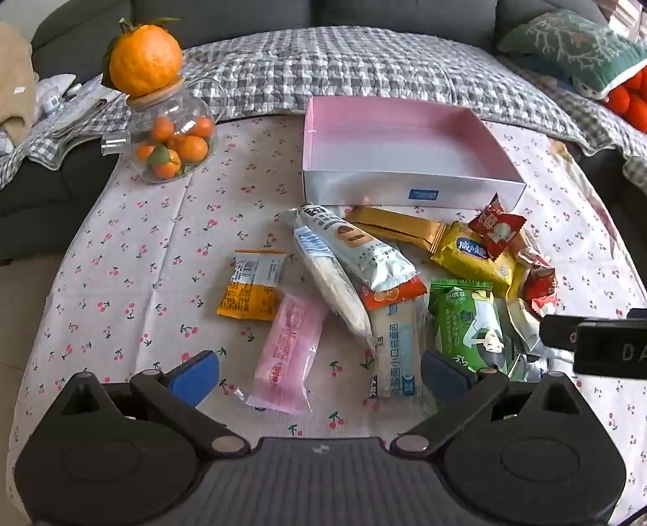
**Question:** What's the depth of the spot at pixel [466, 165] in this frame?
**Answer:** It's about 37.4 centimetres away.

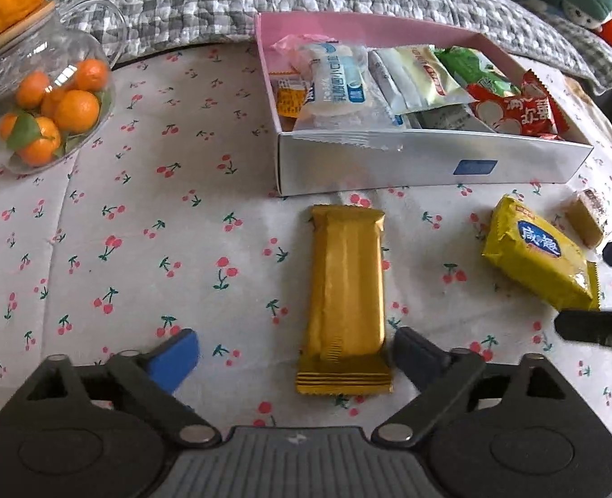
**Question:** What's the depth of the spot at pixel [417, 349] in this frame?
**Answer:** It's about 11.2 centimetres away.

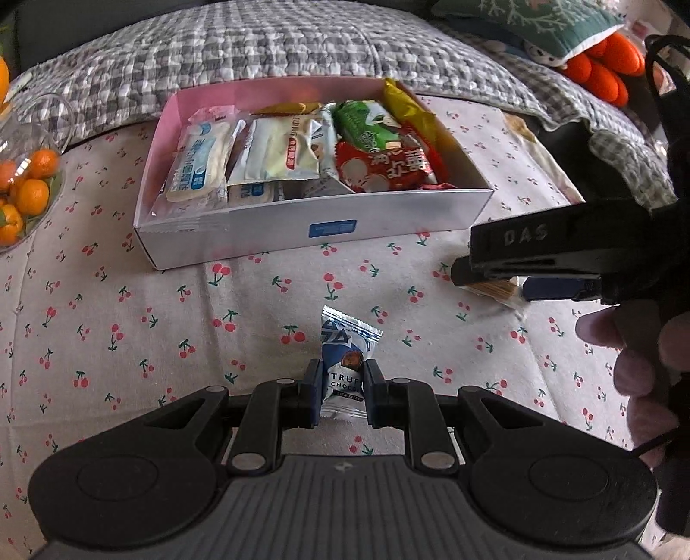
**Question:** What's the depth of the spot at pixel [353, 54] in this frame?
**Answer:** It's about 30.3 centimetres away.

